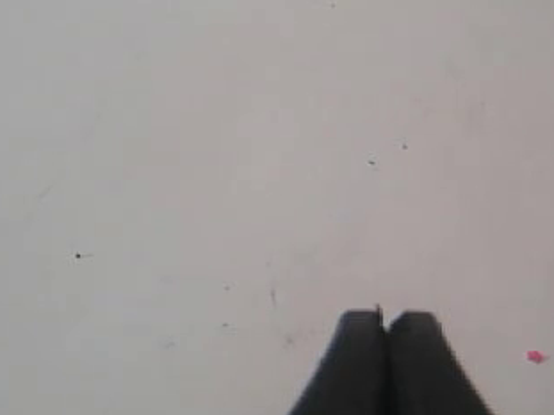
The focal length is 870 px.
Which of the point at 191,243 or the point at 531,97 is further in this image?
the point at 531,97

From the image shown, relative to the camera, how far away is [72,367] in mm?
266

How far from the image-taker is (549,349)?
0.266 metres

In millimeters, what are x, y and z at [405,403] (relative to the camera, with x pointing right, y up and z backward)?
(13, -20, -92)

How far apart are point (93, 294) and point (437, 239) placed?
112mm

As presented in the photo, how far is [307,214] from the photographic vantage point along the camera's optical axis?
0.304 metres

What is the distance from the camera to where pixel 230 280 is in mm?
285

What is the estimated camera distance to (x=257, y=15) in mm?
384

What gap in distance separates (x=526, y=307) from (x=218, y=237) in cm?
10.3

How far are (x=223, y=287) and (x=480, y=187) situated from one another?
0.327 ft

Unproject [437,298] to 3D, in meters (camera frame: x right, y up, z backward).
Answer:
(0.051, -0.029, -0.279)

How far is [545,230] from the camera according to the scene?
11.75 inches

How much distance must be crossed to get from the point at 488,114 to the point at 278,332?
0.130 metres

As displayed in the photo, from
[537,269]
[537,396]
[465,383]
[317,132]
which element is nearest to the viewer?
[465,383]

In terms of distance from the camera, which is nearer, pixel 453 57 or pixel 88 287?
pixel 88 287

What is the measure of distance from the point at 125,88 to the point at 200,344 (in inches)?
4.88

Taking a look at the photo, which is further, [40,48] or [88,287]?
[40,48]

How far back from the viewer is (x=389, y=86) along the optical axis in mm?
351

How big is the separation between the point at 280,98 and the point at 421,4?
3.68 inches

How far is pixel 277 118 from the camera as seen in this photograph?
337 millimetres

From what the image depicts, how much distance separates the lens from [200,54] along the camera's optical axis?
365 millimetres

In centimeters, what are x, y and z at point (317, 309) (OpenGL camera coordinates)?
(1.3, -3.2, -27.7)

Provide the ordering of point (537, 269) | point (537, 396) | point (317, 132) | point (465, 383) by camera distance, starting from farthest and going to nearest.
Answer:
point (317, 132) > point (537, 269) > point (537, 396) > point (465, 383)
